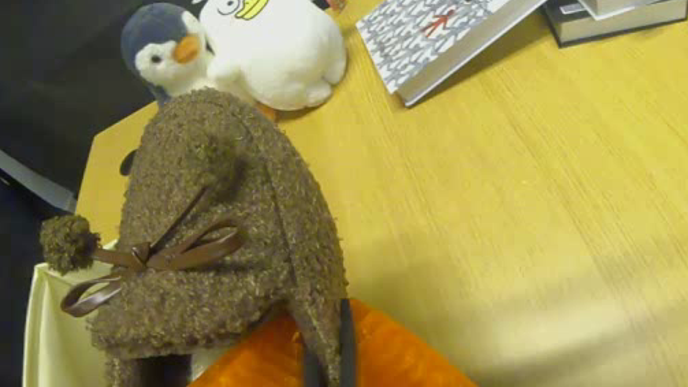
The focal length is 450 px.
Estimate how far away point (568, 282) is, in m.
0.304
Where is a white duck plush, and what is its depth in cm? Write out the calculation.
Pixel: (271, 29)
Edge pixels: (215, 54), (339, 30)
Apparent span = √((339 - 215)² + (54 - 30)²) = 126 px
True span ≈ 15.3 cm
Depth = focal length × true span / apparent span = 450 × 15.3 / 126 = 54.6 cm
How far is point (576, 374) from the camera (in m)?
0.254
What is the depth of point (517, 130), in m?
0.410
